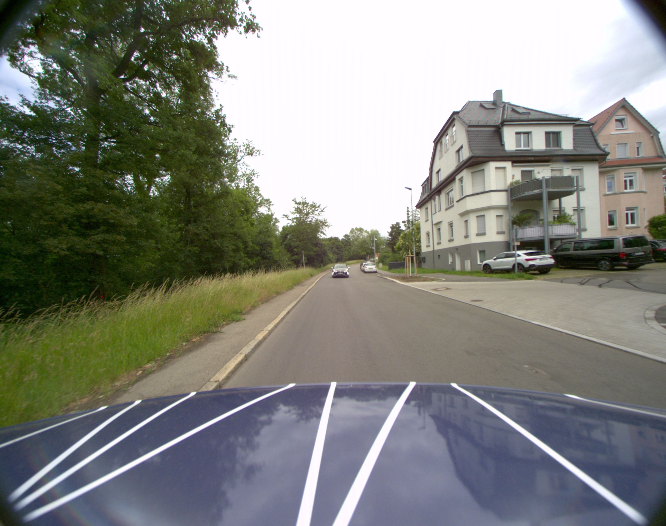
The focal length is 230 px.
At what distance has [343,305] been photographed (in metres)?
9.24

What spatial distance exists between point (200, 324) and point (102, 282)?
756 cm

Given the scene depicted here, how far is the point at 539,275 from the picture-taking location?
1456 centimetres

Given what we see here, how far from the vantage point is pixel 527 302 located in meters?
7.83

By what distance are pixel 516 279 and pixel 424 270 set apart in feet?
50.6

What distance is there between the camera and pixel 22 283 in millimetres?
6921

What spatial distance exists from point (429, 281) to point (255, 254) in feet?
70.7

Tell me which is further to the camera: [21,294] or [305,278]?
[305,278]

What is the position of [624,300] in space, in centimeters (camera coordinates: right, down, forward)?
(919, 111, 740)

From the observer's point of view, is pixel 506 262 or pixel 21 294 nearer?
pixel 21 294

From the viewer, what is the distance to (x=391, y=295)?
1165cm

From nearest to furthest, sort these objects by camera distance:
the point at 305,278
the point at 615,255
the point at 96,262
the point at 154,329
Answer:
the point at 154,329
the point at 96,262
the point at 615,255
the point at 305,278

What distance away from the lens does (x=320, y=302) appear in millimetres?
10011

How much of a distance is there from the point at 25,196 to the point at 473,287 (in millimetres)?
16750

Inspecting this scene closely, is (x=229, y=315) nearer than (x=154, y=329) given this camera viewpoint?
No

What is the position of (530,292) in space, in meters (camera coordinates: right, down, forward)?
(8.04, 1.11, 9.60)

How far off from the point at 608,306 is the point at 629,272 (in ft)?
34.0

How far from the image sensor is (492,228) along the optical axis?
18.6 meters

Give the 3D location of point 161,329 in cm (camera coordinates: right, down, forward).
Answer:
(-336, 124, 456)

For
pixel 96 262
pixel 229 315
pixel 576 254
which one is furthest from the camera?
pixel 576 254

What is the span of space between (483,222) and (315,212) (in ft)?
86.7

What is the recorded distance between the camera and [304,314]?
7.71 m

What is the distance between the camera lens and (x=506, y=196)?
1838 centimetres
